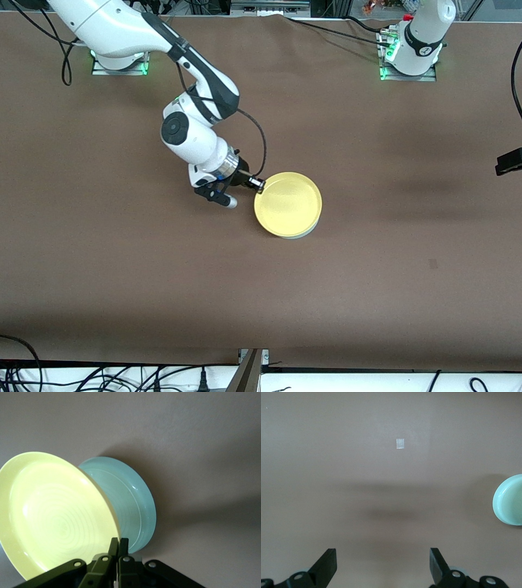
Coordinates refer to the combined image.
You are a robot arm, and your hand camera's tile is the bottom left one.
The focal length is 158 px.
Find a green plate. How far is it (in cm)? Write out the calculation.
Location: (131, 510)
Endpoints: (101, 456), (149, 539)
Span in pixels = sqrt((149 - 101)^2 + (539 - 456)^2) = 96 px
Physical span ≈ 15.1 cm
Depth = focal length * physical span / span in pixels = 158 * 15.1 / 96 = 24.9 cm
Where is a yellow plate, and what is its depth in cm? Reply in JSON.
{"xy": [57, 514], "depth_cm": 18.4}
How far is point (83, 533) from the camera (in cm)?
17.9
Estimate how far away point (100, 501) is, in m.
0.157
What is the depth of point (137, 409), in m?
0.210
